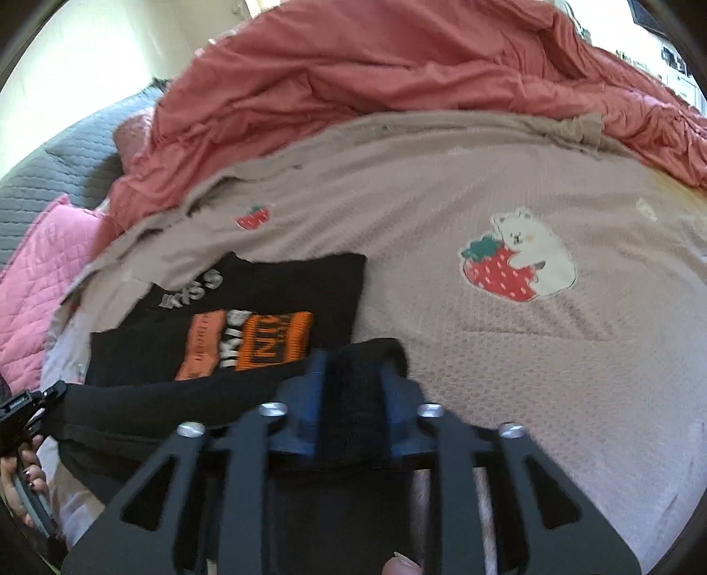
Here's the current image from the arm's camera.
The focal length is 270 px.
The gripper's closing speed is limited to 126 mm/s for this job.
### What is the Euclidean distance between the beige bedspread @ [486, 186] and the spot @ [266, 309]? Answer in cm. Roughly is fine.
24 centimeters.

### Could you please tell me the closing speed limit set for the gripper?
The gripper's closing speed is limited to 126 mm/s.

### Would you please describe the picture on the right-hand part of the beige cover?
A white bear hugging a strawberry

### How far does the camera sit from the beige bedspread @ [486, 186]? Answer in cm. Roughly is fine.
24 centimeters.

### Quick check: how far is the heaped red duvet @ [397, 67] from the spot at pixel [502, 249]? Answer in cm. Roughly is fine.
39 centimeters.

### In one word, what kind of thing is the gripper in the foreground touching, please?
Clothing

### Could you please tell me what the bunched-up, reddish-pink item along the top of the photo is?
It appears to be a heaped duvet or blanket.

